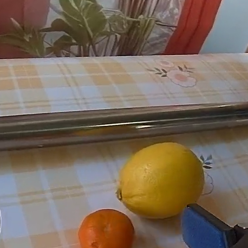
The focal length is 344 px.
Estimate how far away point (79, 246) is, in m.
0.219
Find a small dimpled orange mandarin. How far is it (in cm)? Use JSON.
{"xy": [106, 236], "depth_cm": 20.0}
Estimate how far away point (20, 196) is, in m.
0.239
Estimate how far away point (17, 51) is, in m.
0.686
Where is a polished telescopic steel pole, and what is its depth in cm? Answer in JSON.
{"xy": [49, 128], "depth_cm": 26.6}
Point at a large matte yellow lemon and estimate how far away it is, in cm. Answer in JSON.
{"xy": [161, 179], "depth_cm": 22.0}
